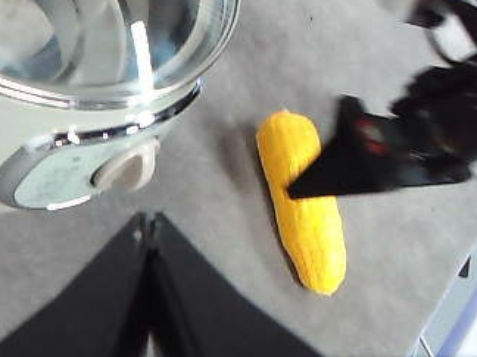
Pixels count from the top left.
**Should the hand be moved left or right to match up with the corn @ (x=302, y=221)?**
right

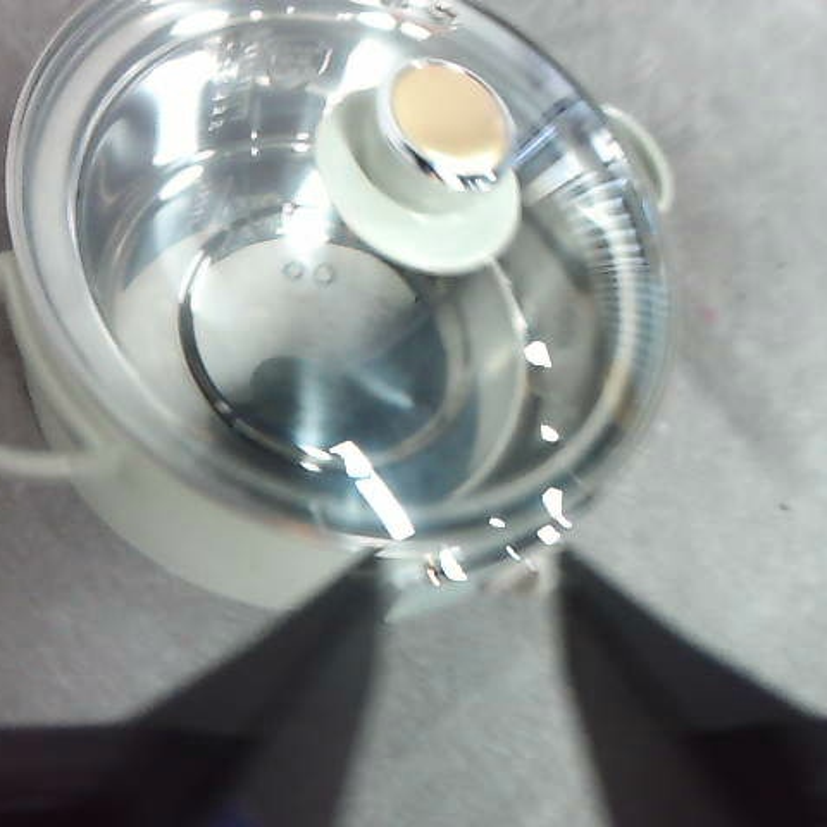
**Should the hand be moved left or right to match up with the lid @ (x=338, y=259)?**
left

